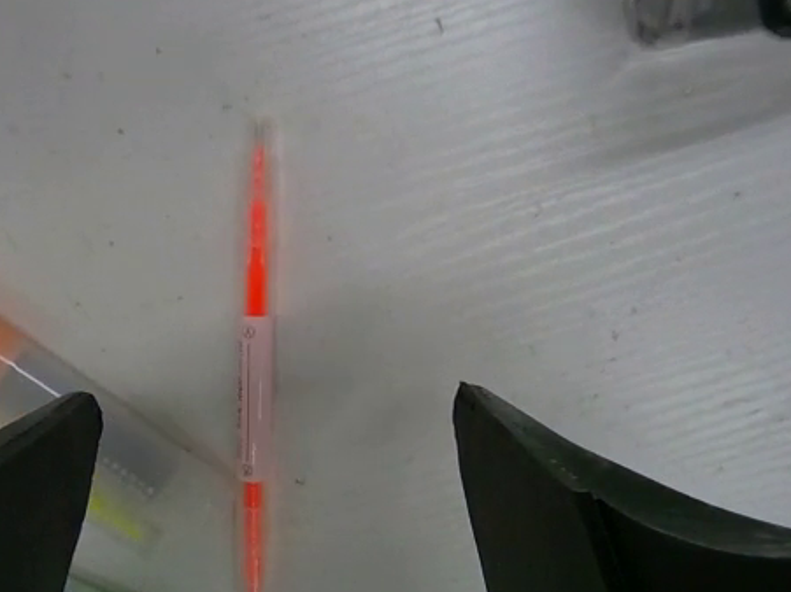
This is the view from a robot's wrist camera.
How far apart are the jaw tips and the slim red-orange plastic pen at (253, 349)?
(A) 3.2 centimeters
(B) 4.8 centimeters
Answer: (B)
